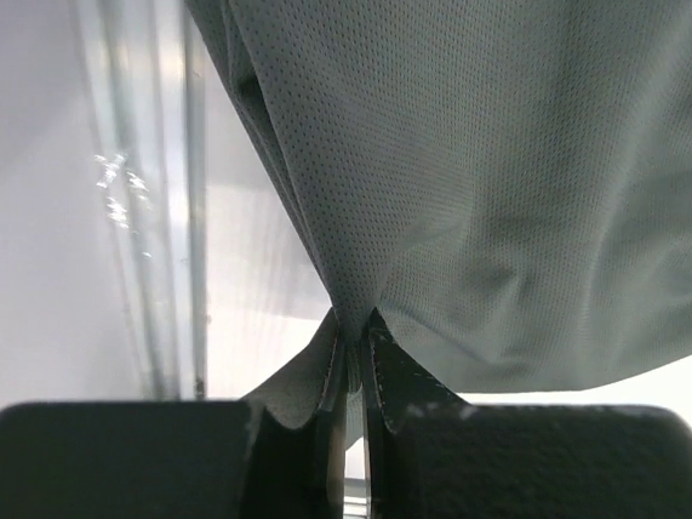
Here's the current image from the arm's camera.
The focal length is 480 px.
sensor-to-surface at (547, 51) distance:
0.141 m
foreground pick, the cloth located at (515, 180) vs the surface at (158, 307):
The cloth located at (515, 180)
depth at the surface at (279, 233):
0.214 m
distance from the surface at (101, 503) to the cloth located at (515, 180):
0.156 m
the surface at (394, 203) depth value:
0.122 m
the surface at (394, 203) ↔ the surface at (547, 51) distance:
0.071 m
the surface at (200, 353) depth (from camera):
0.284 m
